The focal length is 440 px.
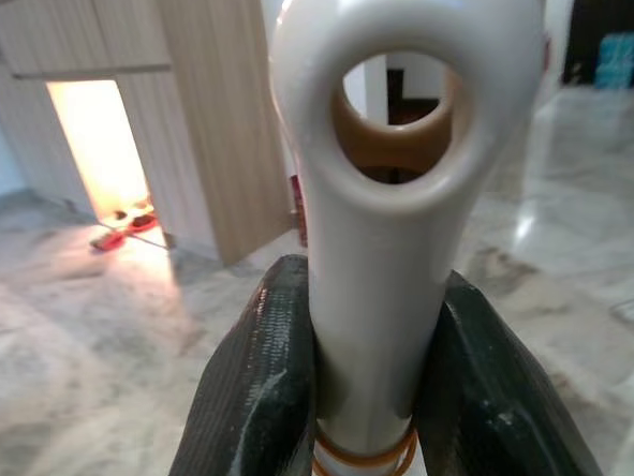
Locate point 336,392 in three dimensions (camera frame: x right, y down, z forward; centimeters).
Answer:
(0.3, 2.6, 7.2)

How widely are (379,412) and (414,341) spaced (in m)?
0.017

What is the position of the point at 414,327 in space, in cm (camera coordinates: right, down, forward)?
(1.4, 1.3, 6.3)

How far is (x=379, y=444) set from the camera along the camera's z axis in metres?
0.080

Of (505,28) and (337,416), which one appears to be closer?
(505,28)

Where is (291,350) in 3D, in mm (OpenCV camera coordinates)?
(-4, 16, 61)

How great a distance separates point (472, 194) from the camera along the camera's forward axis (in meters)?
0.058

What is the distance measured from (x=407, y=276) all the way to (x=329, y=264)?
0.010 meters

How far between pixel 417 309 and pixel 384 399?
0.067 ft

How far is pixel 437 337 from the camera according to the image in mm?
72

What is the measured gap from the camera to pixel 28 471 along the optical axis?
950mm

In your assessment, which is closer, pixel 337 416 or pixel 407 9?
pixel 407 9

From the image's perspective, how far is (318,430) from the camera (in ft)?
0.259

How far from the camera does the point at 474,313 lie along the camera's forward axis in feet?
0.228

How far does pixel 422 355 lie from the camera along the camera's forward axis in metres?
0.069

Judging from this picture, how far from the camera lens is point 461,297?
7.2 cm

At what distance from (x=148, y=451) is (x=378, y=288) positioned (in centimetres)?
107.9

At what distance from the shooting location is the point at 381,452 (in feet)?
0.271
